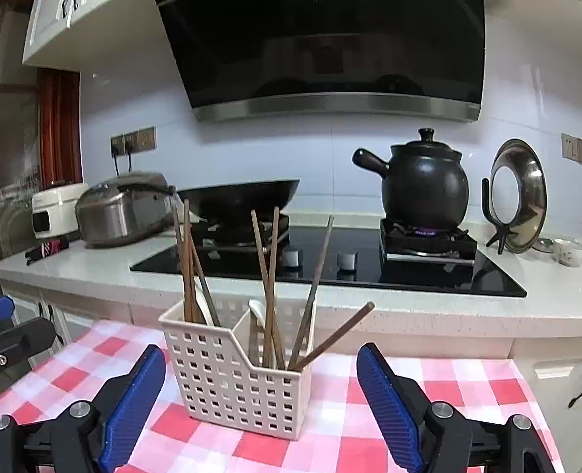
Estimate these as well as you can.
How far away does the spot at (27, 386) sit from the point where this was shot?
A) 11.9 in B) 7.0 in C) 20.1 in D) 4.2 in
A
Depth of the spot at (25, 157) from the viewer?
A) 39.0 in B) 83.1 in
A
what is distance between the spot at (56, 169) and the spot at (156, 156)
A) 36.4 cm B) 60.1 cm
B
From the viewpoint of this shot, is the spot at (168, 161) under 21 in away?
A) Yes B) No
B
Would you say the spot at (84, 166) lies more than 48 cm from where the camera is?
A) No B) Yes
B
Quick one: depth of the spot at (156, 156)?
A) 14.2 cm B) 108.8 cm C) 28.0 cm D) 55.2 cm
B
